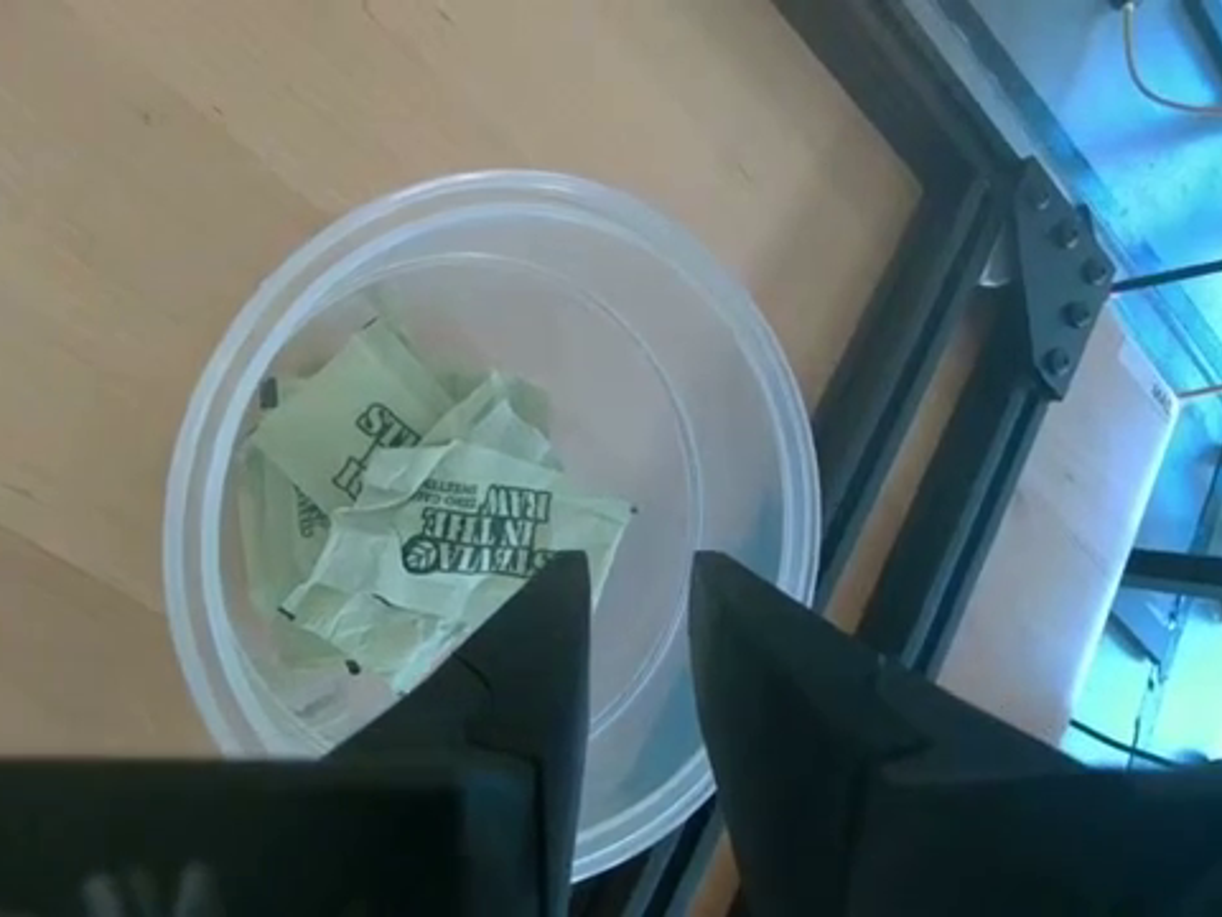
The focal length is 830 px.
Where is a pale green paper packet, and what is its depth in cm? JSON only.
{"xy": [362, 408], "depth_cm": 16.5}
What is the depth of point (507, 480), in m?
0.170
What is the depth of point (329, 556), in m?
0.157
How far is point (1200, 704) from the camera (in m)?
2.036
